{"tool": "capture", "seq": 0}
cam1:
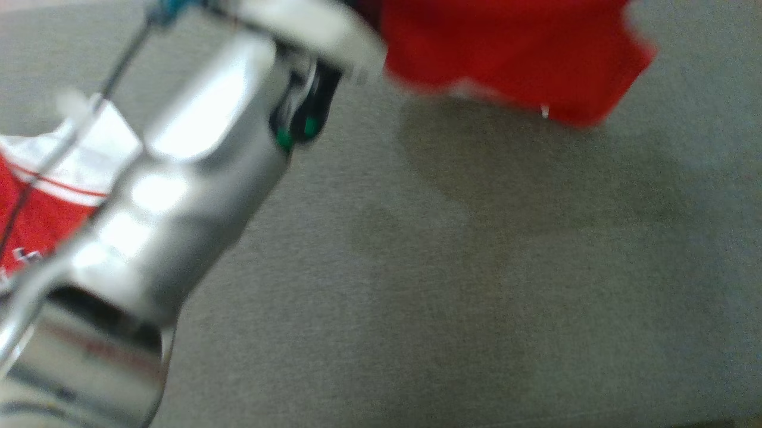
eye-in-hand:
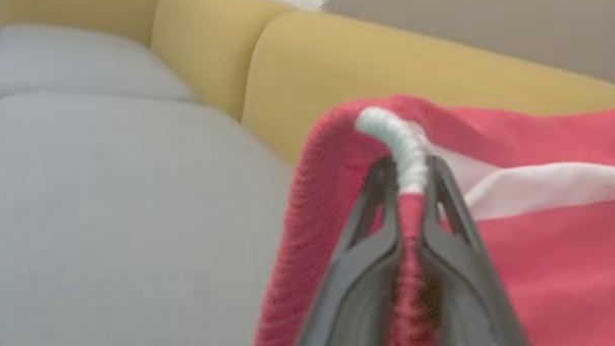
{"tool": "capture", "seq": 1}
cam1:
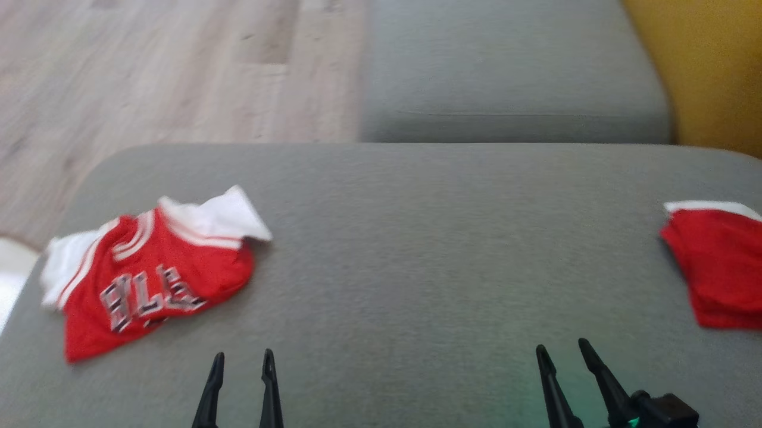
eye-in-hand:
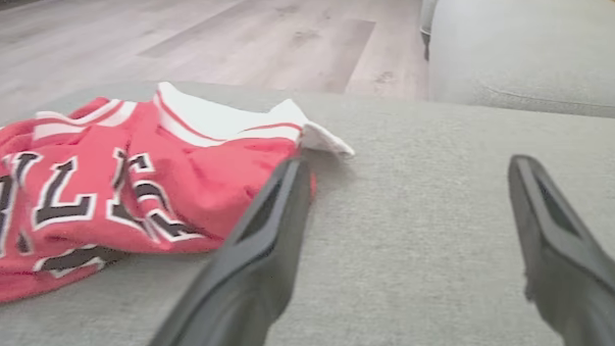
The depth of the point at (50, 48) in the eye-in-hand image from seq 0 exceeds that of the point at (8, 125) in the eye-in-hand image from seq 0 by 744 millimetres.
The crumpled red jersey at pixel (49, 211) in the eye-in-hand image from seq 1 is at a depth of 255 millimetres.
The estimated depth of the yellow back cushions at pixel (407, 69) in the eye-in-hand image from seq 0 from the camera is 903 millimetres.
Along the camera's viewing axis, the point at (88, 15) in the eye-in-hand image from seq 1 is 2245 millimetres out.
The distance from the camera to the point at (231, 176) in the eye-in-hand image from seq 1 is 277 millimetres.
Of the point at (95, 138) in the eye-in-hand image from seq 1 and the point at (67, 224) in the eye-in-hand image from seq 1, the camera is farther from the point at (95, 138) in the eye-in-hand image from seq 1.
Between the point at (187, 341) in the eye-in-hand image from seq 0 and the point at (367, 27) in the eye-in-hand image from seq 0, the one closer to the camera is the point at (187, 341) in the eye-in-hand image from seq 0.
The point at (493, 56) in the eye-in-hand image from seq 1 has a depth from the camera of 757 millimetres.
